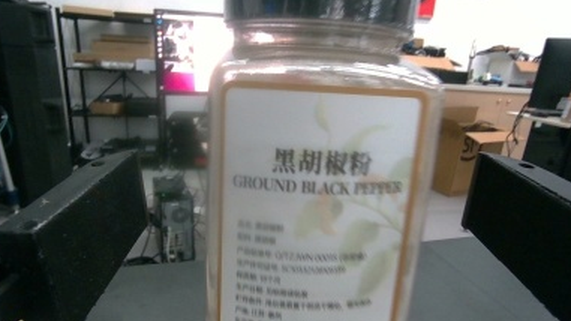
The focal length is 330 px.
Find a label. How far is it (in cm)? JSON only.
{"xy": [321, 144], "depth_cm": 8.6}
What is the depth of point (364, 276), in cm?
9.6
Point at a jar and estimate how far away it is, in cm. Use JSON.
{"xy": [325, 108], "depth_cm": 8.5}
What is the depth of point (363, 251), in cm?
9.4
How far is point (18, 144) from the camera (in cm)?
183.4
